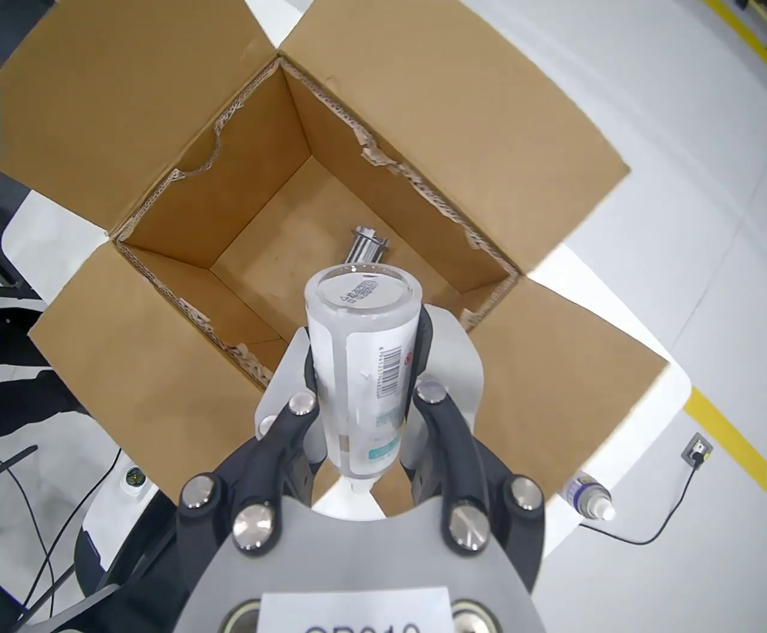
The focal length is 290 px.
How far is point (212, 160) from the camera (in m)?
0.281
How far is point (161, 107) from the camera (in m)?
0.217
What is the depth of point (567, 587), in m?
0.970
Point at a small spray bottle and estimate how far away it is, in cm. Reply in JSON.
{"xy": [591, 498], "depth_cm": 31.9}
